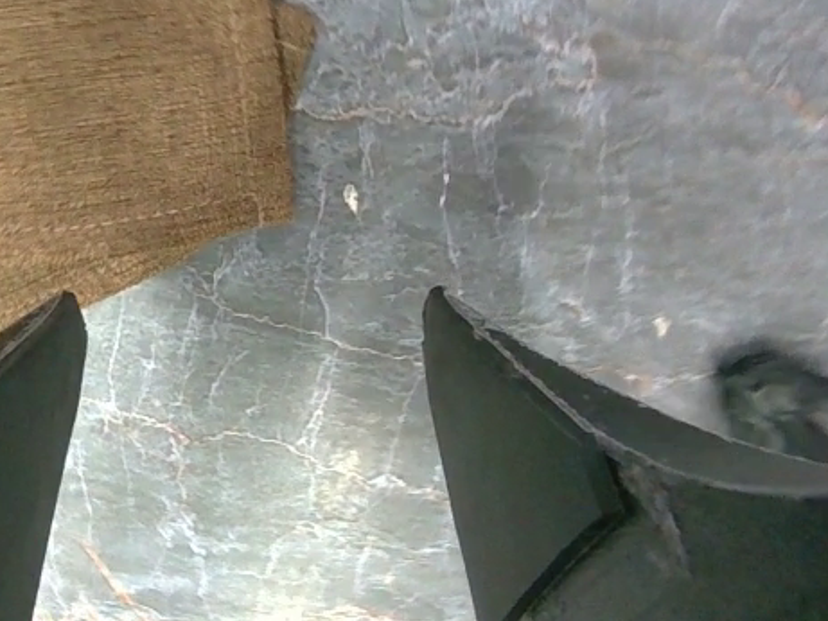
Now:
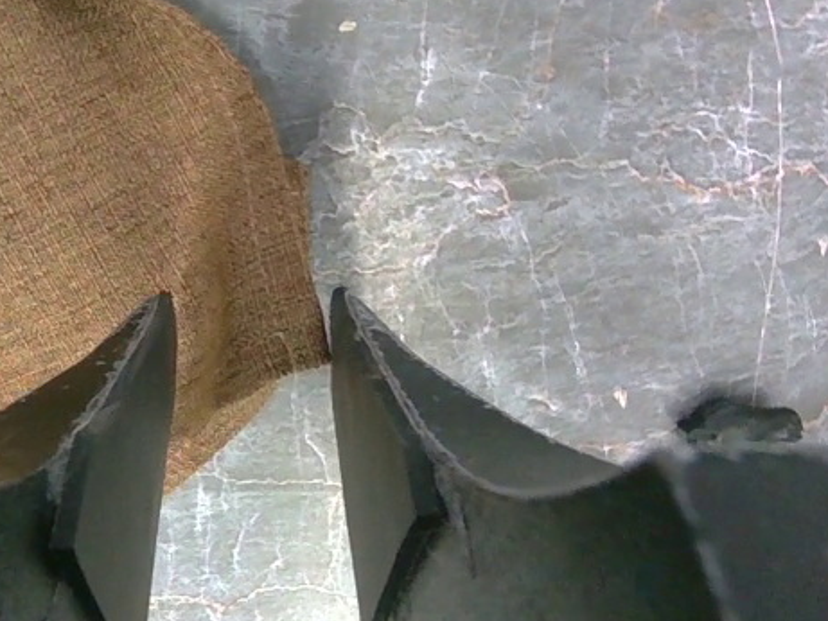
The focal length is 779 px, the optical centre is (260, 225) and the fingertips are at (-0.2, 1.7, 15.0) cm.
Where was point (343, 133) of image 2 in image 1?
out of view
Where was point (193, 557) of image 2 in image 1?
[169, 380]
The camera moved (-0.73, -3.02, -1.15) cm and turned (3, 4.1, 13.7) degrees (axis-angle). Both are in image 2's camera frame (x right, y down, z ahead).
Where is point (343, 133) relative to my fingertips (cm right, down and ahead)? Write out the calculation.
Match in image 1: out of view, so can't triangulate
Depth ~ 17.0 cm
Right of the camera = (x - centre x) * depth / focal length = (343 - 260) * 17.0 / 779 = 1.8 cm
Down from the camera = (y - centre y) * depth / focal length = (133 - 225) * 17.0 / 779 = -2.0 cm
Offset = (right, down, depth) - fingertips = (1.8, -2.0, 17.0) - (-0.2, 1.7, 15.0) = (2.0, -3.7, 2.0) cm
If I closed now, would that point be between the fingertips? no
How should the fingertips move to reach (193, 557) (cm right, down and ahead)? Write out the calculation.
Match in image 1: (169, 380)
Lens distortion: small
Corrected for the turn = (169, 380) rotated by (-3, -4.1, -13.7) degrees = (156, 449)
Parallax in y = 449 - 557 = -108 px
Pixels from centre = 449 - 225 = 224 px
Depth = (focal length * move down - pixels from centre * move ahead) / parallax = (779 * (-3.02) - 224 * (-1.15)) / (-108) = (-2352.58 - (-257.6)) / (-108) = -2094.98 / (-108) = 19.4 cm
Right of the camera = (x - centre x) * depth / focal length = (193 - 260) * 19.4 / 779 = -1.7 cm
Down from the camera = (y - centre y) * depth / focal length = (557 - 225) * 19.4 / 779 = 8.3 cm
Offset = (right, down, depth) - fingertips = (-1.7, 8.3, 19.4) - (-0.2, 1.7, 15.0) = (-1.5, 6.6, 4.4) cm
If I closed now, would that point be between the fingertips? no
